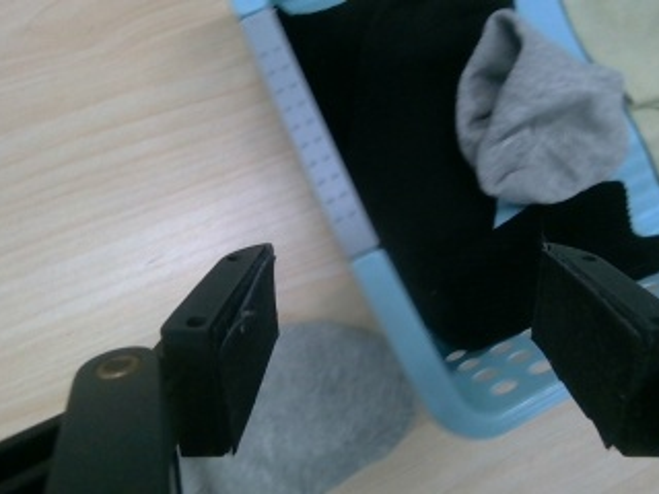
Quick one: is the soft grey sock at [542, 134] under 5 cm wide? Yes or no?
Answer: No.
